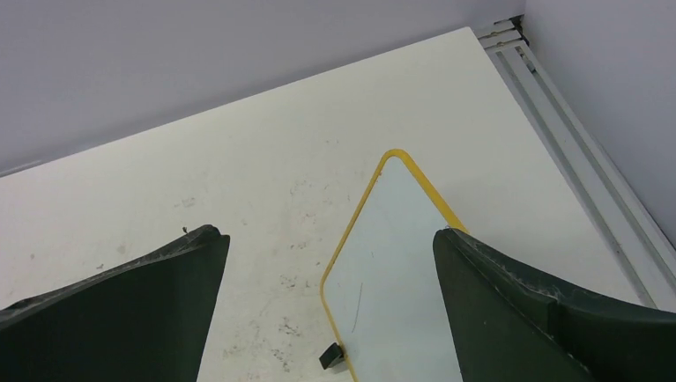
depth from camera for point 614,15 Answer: 41.2 cm
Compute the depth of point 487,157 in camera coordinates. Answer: 49.2 cm
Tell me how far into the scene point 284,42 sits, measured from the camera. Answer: 63.0 cm
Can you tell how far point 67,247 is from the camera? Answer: 61.2 cm
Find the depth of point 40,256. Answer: 61.7 cm
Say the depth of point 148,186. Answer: 63.8 cm
